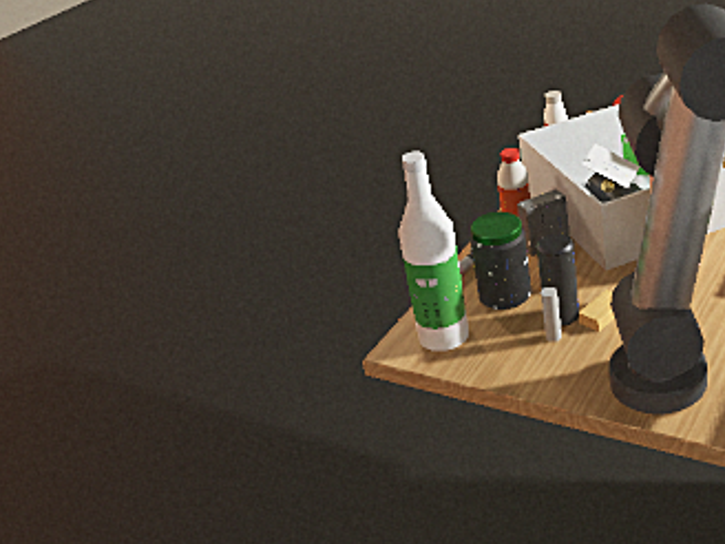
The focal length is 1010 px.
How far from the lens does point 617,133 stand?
5.973 ft

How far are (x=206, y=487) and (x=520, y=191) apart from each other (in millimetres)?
1283

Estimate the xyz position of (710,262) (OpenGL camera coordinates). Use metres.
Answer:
(0.549, 0.013, -1.545)

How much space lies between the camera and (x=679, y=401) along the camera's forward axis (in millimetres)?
1277

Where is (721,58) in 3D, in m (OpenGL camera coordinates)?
(0.383, 0.228, -1.029)

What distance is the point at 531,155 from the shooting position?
1735 mm

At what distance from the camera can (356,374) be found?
2839mm

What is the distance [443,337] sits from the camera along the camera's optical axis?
1.482 metres

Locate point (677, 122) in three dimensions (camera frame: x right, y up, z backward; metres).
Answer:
(0.357, 0.169, -1.108)

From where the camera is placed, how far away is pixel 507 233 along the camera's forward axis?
147.8 centimetres

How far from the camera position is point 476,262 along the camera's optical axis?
4.985ft

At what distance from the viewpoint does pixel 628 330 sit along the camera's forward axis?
124.8 centimetres

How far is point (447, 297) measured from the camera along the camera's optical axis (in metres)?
1.448
